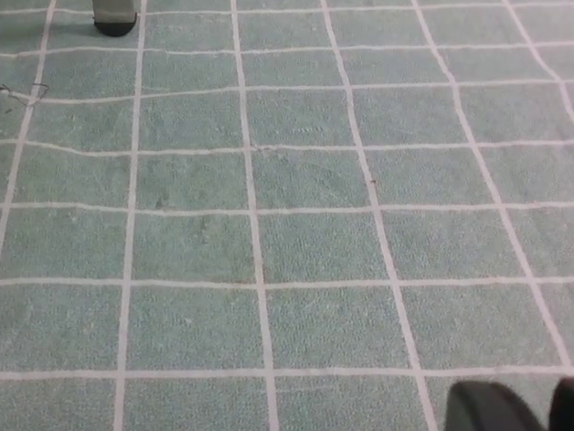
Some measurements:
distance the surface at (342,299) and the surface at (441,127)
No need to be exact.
Roughly 11 cm.

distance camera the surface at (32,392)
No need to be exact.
Roughly 25 cm.

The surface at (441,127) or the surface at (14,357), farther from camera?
The surface at (441,127).

